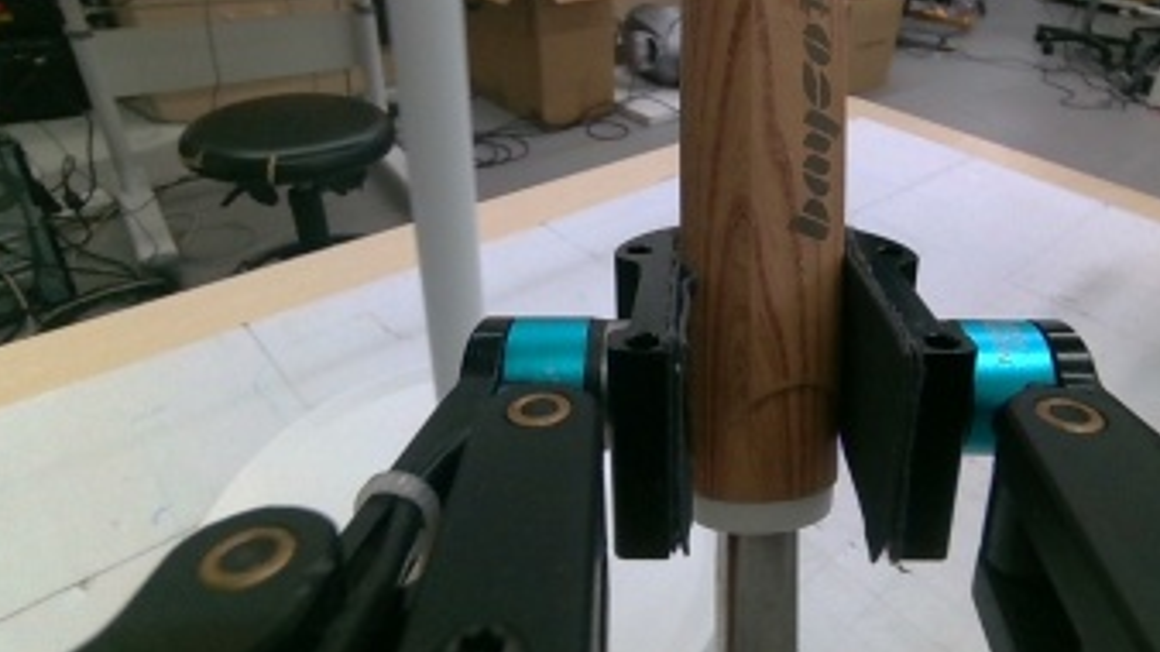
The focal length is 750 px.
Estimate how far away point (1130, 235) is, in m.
0.598
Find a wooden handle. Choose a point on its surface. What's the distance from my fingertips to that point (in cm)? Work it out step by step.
Where the fingertips would meet: pixel (750, 306), depth ≈ 11.4 cm
Wooden handle: pixel (763, 70), depth ≈ 9.0 cm
Ahead = object depth - fingertip depth = 9.0 - 11.4 = -2.4 cm
Right of the fingertips ≈ 0.0 cm
Down from the fingertips ≈ -3.0 cm
Distance = sqrt(ahead^2 + right^2 + down^2) = sqrt((-2.4)^2 + 0.0^2 + (-3.0)^2) = 3.8 cm
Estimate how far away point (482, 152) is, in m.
2.309
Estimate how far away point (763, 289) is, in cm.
9.1
